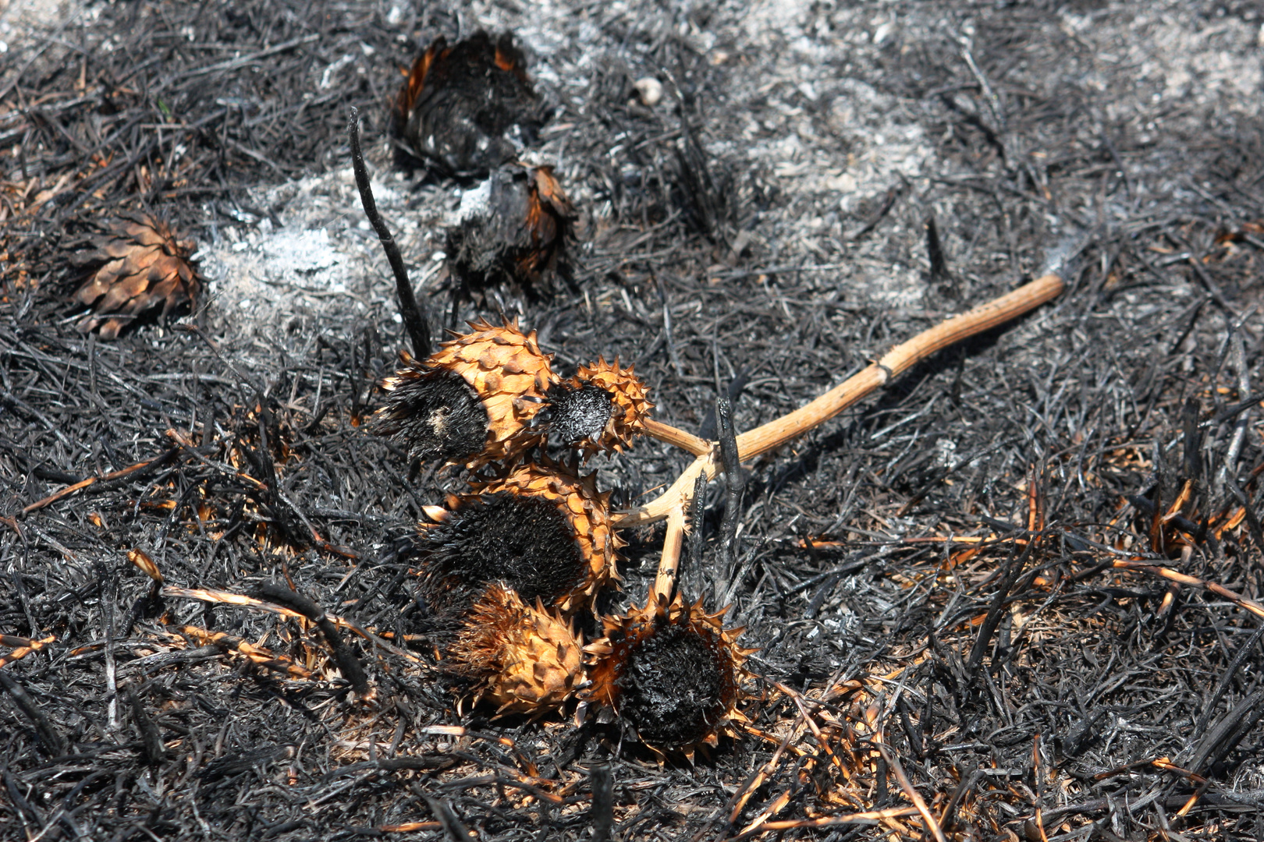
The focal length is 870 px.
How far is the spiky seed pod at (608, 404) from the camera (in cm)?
238.3
